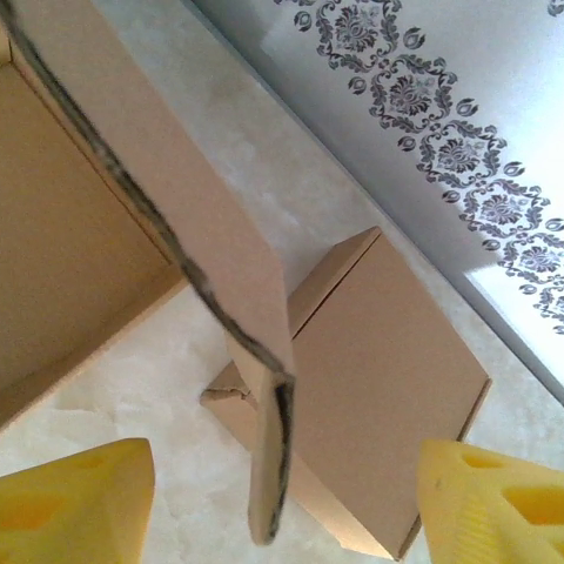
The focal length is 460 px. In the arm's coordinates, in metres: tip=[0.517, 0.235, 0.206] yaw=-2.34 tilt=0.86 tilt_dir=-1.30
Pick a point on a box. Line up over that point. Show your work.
Box: pixel (389, 381)
Spot straight below the gripper: (105, 429)
Gap right in the image ≈ 0.164 m
Gap up in the image ≈ 0.028 m
Image right, in the arm's axes = (cos(yaw), sin(yaw)) = (cos(-2.34), sin(-2.34)) = (-0.696, -0.718)
Image up, in the arm's axes = (-sin(yaw), cos(yaw)) = (0.718, -0.696)
Move = gap right × image right + gap up × image up = 0.164 × (-0.696, -0.718) + 0.028 × (0.718, -0.696) = (-0.094, -0.137) m
Goal = tip + move = (0.517, 0.235) + (-0.094, -0.137) = (0.423, 0.098) m
Length of the move = √((-0.094)² + (-0.137)²) = 0.166 m
Lined up before the move (within 0.02 m)? 0.166 ≥ 0.02, so no
